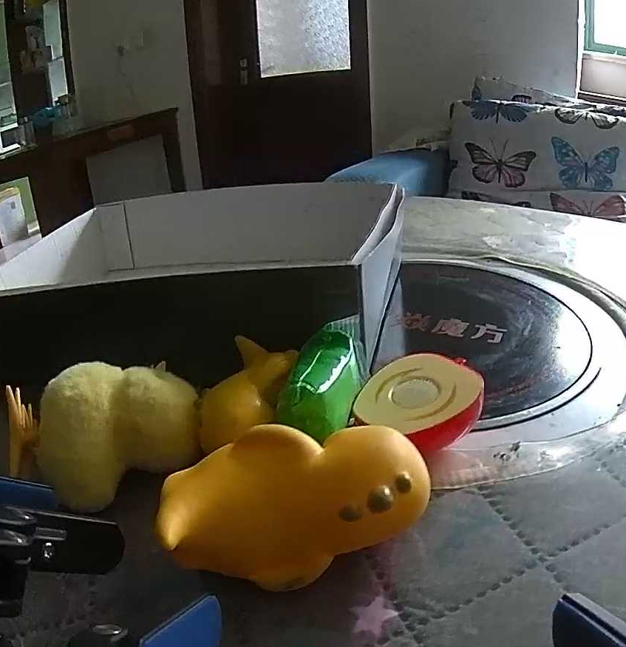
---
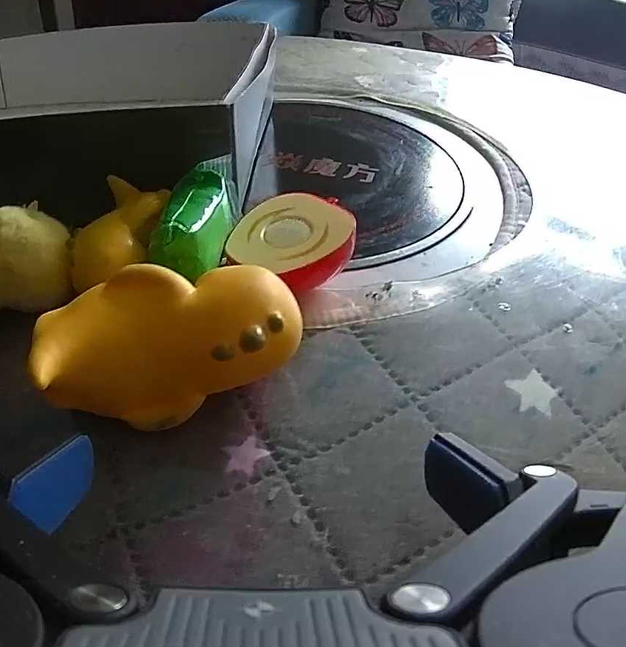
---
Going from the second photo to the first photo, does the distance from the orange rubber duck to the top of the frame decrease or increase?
increase
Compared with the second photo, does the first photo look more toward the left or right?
left
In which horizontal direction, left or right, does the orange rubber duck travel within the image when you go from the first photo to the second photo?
left
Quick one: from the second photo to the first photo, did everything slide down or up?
down
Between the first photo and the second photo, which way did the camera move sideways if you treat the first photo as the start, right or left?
right
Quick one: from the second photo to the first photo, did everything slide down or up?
down
